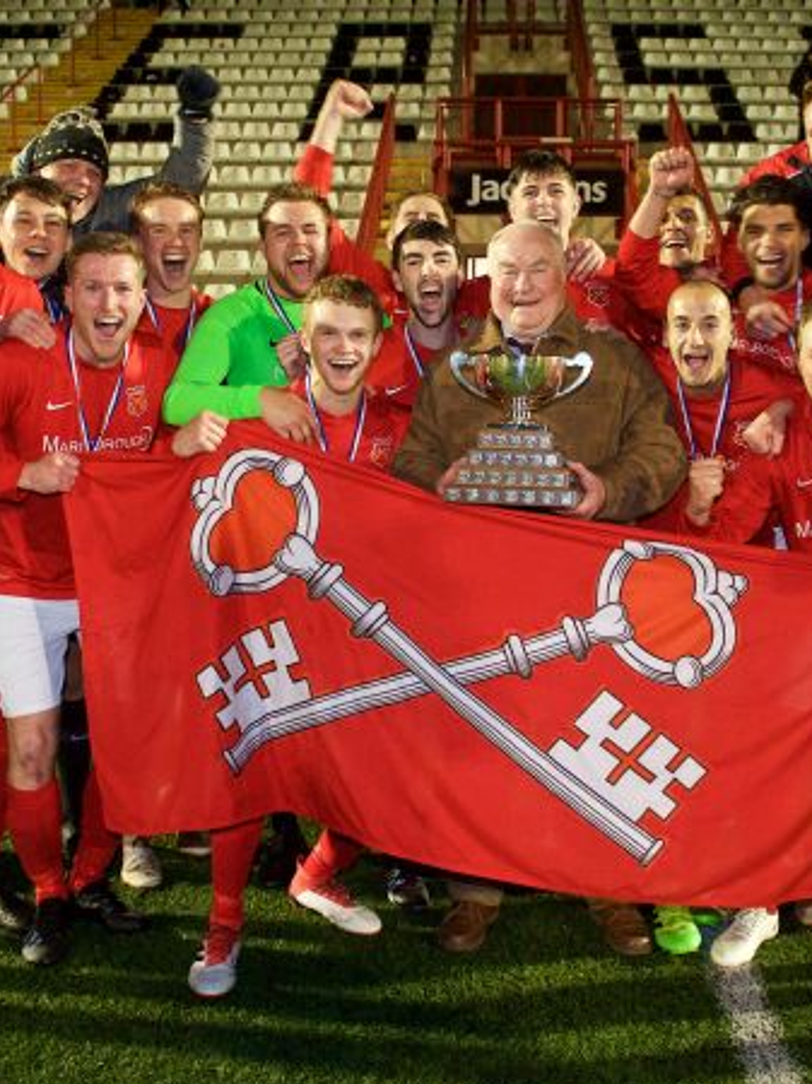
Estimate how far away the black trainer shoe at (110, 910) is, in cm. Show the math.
Edge pixels: (90, 883), (137, 932)
True size across the view ≈ 19.7 cm
Apparent size = √((137 - 90)² + (932 - 883)²) = 68 px
Focal length ≈ 1430 px
Distance = focal length · true size / apparent size = 1430 · 19.7 / 68 = 414.3 cm
